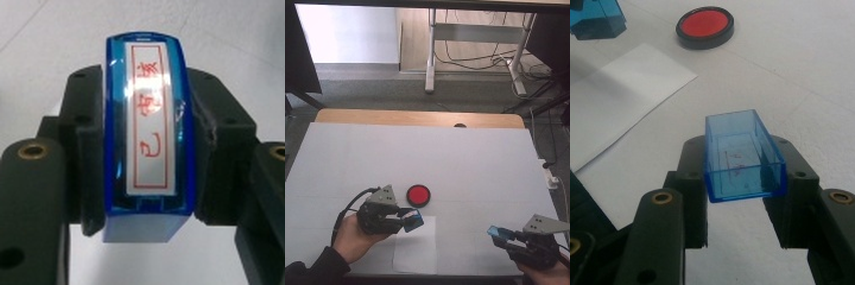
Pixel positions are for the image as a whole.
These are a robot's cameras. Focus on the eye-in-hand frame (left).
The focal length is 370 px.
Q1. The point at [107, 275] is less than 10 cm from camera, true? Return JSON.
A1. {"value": false}

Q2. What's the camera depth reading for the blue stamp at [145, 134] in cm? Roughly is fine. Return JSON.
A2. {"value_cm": 9}

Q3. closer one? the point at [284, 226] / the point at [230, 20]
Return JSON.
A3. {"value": "point at [284, 226]"}

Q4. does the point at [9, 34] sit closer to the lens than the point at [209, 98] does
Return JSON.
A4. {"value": false}

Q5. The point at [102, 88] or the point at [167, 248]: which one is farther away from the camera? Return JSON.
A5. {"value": "point at [167, 248]"}

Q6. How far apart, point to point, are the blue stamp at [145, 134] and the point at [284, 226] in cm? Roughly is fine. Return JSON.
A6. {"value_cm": 4}

